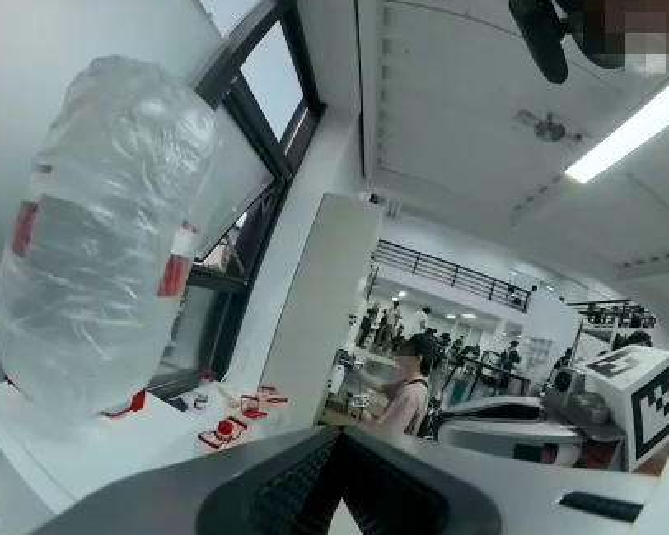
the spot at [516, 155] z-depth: 1.886 m
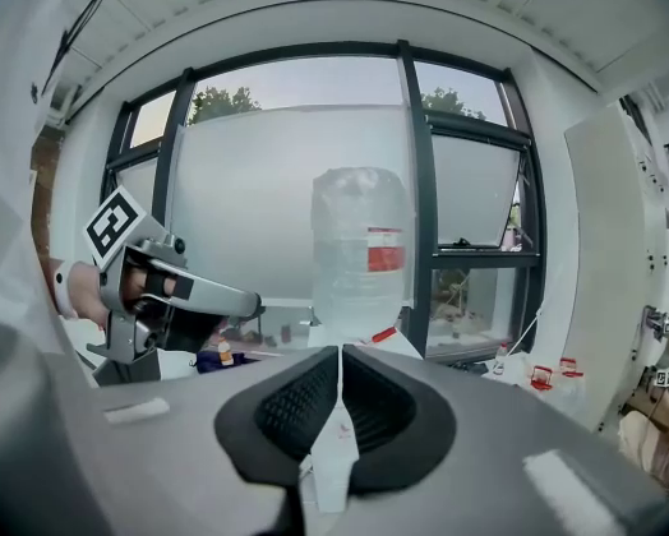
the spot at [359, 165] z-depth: 0.978 m
